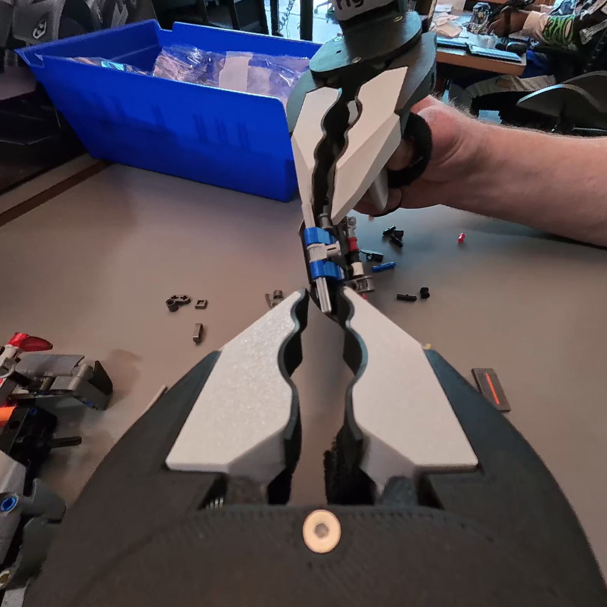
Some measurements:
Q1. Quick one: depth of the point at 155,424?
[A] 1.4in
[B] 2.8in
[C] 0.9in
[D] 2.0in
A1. B

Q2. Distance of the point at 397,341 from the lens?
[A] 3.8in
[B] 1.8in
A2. A

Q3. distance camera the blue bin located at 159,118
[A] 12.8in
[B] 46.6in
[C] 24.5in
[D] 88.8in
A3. A

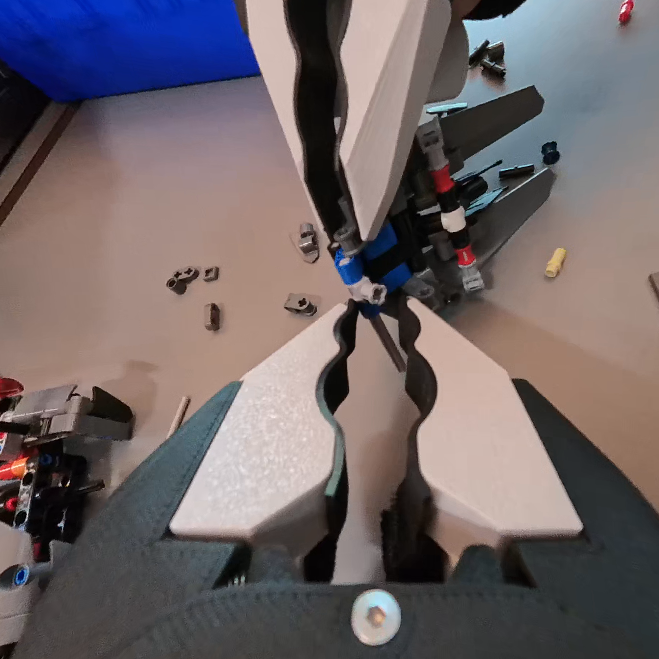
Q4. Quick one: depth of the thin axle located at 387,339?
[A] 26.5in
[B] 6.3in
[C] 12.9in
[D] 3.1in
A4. B

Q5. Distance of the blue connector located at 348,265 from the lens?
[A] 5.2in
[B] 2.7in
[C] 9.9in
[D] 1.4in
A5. A

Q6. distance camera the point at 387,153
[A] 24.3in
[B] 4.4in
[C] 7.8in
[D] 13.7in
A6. B

